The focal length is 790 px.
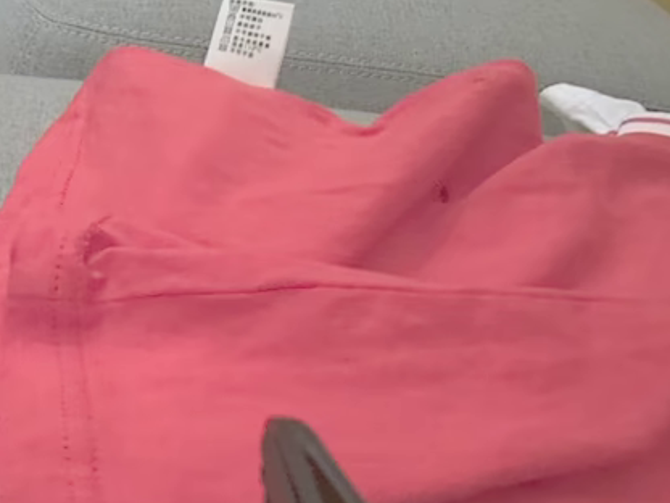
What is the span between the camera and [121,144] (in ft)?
0.753

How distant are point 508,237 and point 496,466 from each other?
0.107 metres

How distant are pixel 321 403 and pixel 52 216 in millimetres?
82

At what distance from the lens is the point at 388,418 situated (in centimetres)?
16.8

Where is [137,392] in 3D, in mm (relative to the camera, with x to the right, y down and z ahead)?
(-38, 28, 153)

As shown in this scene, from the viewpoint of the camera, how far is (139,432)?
14.3 centimetres

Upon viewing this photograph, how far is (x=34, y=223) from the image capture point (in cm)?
18.7

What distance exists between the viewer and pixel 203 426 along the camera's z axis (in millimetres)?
150

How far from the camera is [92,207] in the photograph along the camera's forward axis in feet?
0.654

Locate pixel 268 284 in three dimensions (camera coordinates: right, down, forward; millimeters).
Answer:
(-15, 7, 182)

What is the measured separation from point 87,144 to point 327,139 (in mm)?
81

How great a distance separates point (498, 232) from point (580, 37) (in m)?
0.392

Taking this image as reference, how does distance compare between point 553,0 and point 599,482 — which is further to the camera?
point 553,0

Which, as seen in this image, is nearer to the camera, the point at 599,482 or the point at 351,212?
the point at 599,482

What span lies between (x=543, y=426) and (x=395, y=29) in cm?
41.4

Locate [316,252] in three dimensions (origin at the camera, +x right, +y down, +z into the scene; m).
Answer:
(-0.005, 0.000, 0.209)

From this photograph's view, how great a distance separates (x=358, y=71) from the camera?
53.0 centimetres

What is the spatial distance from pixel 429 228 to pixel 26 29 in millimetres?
340

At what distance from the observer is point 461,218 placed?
0.866 feet

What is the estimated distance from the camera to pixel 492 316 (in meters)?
0.194

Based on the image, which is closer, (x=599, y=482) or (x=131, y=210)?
(x=599, y=482)

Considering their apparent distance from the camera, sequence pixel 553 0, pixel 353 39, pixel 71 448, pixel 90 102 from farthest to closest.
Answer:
pixel 553 0 > pixel 353 39 > pixel 90 102 > pixel 71 448

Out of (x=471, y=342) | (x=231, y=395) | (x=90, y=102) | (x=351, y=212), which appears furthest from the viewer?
(x=90, y=102)
